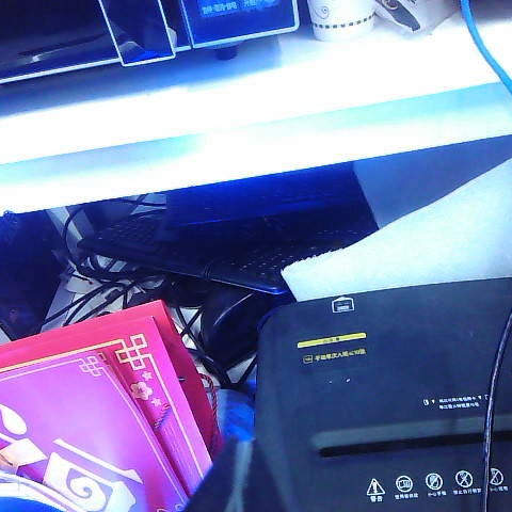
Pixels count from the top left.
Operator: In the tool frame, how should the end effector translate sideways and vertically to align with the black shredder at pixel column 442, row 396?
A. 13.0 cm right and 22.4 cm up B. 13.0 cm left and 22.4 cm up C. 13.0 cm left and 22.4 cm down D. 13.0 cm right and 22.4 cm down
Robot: D.
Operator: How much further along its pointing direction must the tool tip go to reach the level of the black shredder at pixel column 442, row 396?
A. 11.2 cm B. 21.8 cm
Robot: B.
